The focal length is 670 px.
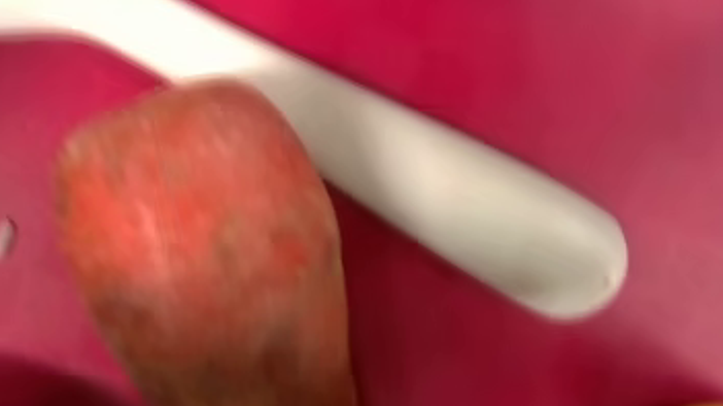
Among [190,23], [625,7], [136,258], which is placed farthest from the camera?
[625,7]

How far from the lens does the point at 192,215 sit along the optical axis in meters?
0.080

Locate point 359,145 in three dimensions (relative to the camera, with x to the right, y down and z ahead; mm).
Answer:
(-1, -10, 114)

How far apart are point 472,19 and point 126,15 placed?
60 millimetres

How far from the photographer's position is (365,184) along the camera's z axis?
0.379 feet

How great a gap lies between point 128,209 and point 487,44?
7.3 cm

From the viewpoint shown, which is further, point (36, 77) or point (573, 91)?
point (573, 91)

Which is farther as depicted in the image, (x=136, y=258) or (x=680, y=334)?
(x=680, y=334)

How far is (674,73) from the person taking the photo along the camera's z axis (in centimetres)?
13.3

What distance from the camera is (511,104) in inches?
4.97

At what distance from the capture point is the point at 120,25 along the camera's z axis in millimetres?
103

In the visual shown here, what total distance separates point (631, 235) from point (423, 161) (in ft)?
0.157

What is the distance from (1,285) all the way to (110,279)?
4.2 cm

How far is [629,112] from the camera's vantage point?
13.2cm

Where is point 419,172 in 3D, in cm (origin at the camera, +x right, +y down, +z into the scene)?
(0.9, -0.5, 11.7)

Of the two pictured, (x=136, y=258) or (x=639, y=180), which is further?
(x=639, y=180)

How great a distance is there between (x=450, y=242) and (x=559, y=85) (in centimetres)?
3.6

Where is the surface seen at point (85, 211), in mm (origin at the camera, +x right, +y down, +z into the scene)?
(-35, 1, 82)

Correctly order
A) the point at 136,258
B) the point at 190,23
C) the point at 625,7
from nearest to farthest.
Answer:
1. the point at 136,258
2. the point at 190,23
3. the point at 625,7

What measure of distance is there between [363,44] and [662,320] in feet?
0.269

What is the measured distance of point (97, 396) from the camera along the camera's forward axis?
11.7cm

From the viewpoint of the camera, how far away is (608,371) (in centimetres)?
14.0

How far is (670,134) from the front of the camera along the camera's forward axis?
135mm
